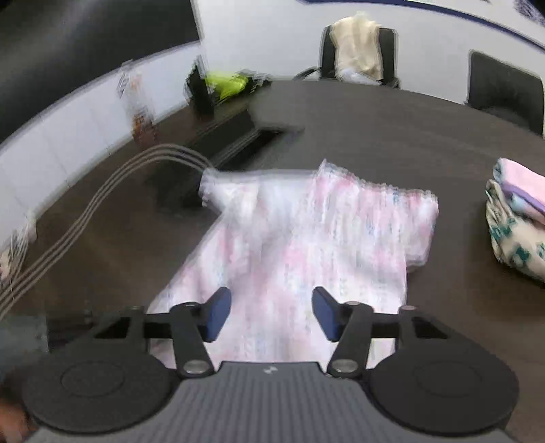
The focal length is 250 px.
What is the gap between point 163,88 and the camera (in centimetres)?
163.1

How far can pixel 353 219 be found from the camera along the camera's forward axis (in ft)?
0.807

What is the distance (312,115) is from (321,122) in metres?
0.050

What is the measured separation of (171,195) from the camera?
0.370m

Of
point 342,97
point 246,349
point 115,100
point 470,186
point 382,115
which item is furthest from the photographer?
point 115,100

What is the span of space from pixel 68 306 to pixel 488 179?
65.8 centimetres

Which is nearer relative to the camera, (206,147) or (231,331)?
(231,331)

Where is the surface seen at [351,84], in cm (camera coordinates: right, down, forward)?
(24.7, -47.3, 68.0)

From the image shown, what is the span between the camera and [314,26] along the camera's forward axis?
156.7 cm

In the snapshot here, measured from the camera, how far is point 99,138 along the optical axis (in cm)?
137.2

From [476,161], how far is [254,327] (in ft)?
1.503

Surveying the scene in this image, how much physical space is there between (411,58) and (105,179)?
6.879ft

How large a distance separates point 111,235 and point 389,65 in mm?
1501

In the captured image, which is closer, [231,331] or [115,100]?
[231,331]

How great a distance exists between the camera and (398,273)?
0.206 metres

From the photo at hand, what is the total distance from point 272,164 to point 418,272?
0.870 feet

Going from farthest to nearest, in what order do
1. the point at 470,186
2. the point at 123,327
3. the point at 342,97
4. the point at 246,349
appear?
1. the point at 342,97
2. the point at 470,186
3. the point at 246,349
4. the point at 123,327

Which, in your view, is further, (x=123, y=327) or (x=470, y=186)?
(x=470, y=186)

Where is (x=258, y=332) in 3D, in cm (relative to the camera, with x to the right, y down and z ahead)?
(-1.2, 8.2, 20.0)

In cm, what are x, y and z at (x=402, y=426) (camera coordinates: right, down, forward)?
(2.6, 4.0, 3.6)

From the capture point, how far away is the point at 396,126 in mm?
443

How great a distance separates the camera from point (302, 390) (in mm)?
49

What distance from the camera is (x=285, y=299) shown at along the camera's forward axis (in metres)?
0.213
